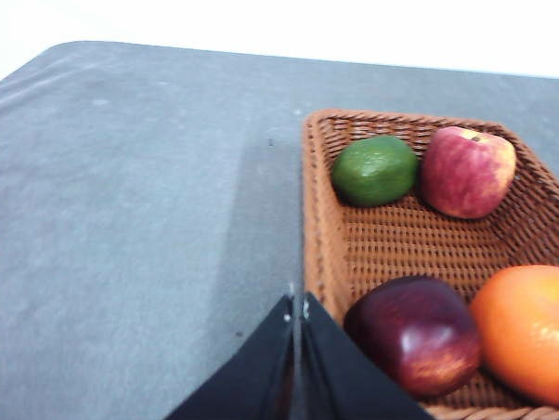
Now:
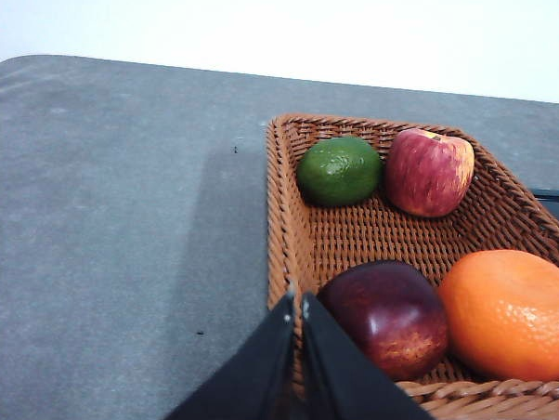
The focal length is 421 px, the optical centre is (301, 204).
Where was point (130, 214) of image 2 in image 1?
[172, 211]
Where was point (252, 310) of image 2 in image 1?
hidden
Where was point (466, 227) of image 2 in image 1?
[504, 229]
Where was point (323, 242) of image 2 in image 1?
[357, 244]
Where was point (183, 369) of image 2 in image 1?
hidden
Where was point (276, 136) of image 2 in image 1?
[311, 136]
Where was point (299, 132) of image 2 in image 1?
[334, 128]
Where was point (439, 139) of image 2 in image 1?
[479, 140]
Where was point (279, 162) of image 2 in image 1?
[314, 165]
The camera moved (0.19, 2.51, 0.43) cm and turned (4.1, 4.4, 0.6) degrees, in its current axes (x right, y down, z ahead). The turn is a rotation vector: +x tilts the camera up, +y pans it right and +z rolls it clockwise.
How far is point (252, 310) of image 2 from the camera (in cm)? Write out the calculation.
Same point in image 1: hidden, so can't triangulate
Depth ≈ 27.4 cm
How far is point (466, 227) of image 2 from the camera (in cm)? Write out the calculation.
Same point in image 1: (504, 229)
Lens distortion: small
With the camera's turn undone = (504, 229) rotated by (-4.1, -4.4, -0.6) degrees = (467, 256)
Disparity in y = 256 − 227 = 29 px
Pixels from centre = 256 − 204 = 52 px
Depth = (focal length × move down − pixels from centre × move ahead) / disparity = (421 × 2.51 − 52 × 0.43) / 29 = (1056.71 − 22.36) / 29 = 1034.35 / 29 = 35.7 cm
